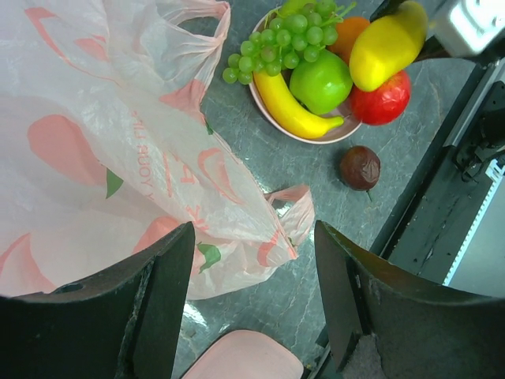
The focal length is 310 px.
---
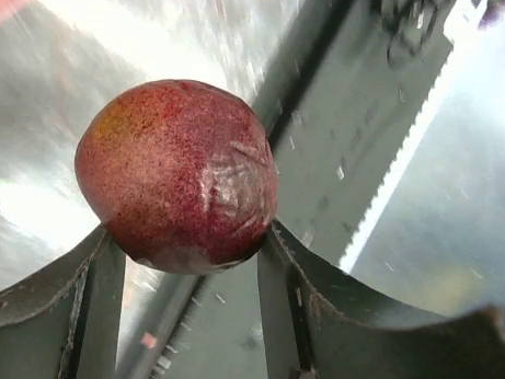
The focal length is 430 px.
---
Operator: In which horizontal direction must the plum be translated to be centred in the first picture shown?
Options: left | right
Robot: left
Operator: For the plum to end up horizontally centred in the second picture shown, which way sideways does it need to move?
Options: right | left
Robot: right
